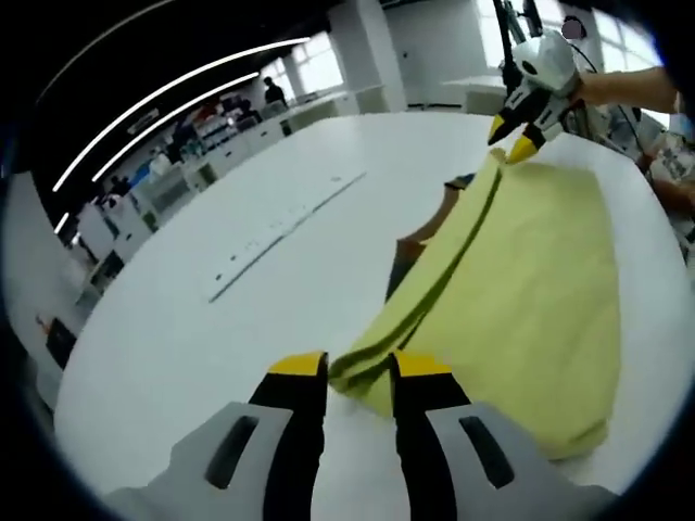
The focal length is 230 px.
What's the distance to the yellow garment at [521, 282] from the camera position? Use metres. Just the number.
Answer: 0.142
Estimate depth: the point at [348, 256]. Use metres. Just the number.
Answer: 0.226
How much distance lies between the point at [517, 410] and the white table at [217, 358], point to point? Use metres. Just the number.
Answer: 0.240
Please tell me the depth of the white table at [217, 358] as seen from the camera. Use metres. Just the number.
Answer: 0.174
Note to self: check how much farther the point at [357, 113] is from the camera than the point at [257, 295]. Use metres. Just the number.
Answer: 2.452
I need to know which is nearer the camera, the point at [346, 423] or the point at [517, 410].
Answer: point at [517, 410]
Range to the point at [404, 346]? Use metres. Just the number.
Answer: 0.141
